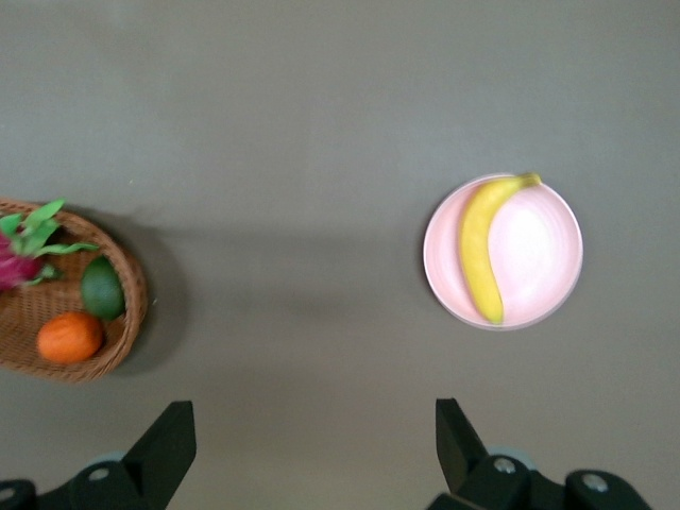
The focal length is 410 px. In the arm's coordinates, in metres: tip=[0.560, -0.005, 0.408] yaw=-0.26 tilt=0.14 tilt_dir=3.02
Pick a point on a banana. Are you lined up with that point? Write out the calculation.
Banana: at (480, 211)
Where the gripper would land: (372, 259)
Offset right in the image ≈ 0.138 m
Offset up in the image ≈ 0.065 m
Image right, in the arm's axes = (cos(yaw), sin(yaw)) = (cos(-0.26), sin(-0.26)) = (0.966, -0.257)
Image up, in the arm's axes = (-sin(yaw), cos(yaw)) = (0.257, 0.966)
Move = offset right × image right + offset up × image up = 0.138 × (0.966, -0.257) + 0.065 × (0.257, 0.966) = (0.150, 0.027) m
Goal = tip + move = (0.560, -0.005) + (0.150, 0.027) = (0.710, 0.022) m
Length of the move = √(0.150² + 0.027²) = 0.152 m
Lined up (within 0.02 m)? 0.152 ≥ 0.02, so no
